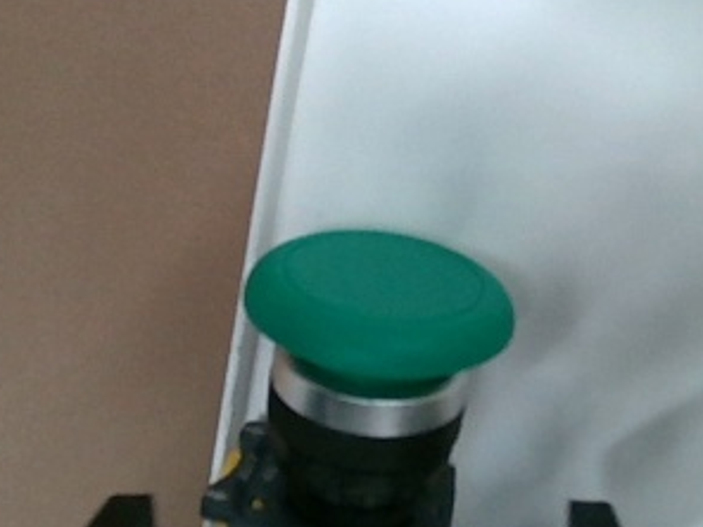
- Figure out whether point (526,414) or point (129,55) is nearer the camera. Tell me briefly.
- Point (526,414) is closest.
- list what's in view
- A green mushroom-head push button with a silver collar and black body, a white surface with a raised edge, a plain brown surface, and two dark gripper tips at the bottom edge.
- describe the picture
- A close wrist-cam view of a green mushroom-style push button on a black base, in front of a white surface with a brown area to the left and dark gripper tips at the bottom.
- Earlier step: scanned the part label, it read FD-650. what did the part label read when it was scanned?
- FD-650
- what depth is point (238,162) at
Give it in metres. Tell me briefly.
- 0.234 m, roughly.
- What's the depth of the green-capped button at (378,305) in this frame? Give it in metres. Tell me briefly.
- I'd estimate 0.126 m.
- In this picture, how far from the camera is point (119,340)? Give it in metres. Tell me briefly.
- Estimated at 0.258 m.
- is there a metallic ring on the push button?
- Yes, there's a silver ring around it just below the cap.
